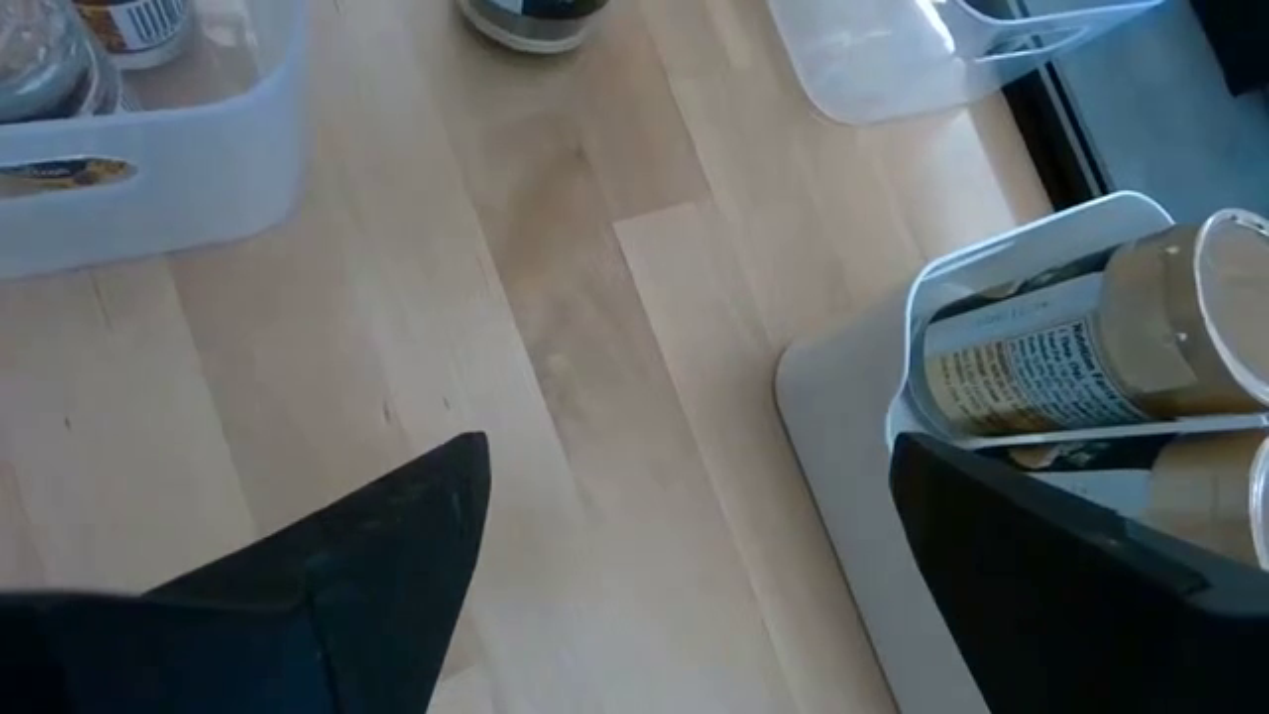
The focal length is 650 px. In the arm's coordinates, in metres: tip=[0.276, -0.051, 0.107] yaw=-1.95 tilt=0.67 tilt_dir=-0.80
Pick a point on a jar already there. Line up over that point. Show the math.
Jar already there: at (1121, 340)
Spot straight below the gripper: (561, 492)
Gap right in the image ≈ 0.146 m
Gap up in the image ≈ 0.041 m
Image right, in the arm's axes = (cos(yaw), sin(yaw)) = (cos(-1.95), sin(-1.95)) = (-0.370, -0.929)
Image up, in the arm's axes = (-sin(yaw), cos(yaw)) = (0.929, -0.370)
Move = gap right × image right + gap up × image up = 0.146 × (-0.370, -0.929) + 0.041 × (0.929, -0.370) = (-0.016, -0.151) m
Target = tip + move = (0.276, -0.051) + (-0.016, -0.151) = (0.260, -0.202) m
Length of the move = √((-0.016)² + (-0.151)²) = 0.152 m
Lined up to begin with (within 0.02 m)? 0.152 ≥ 0.02, so no
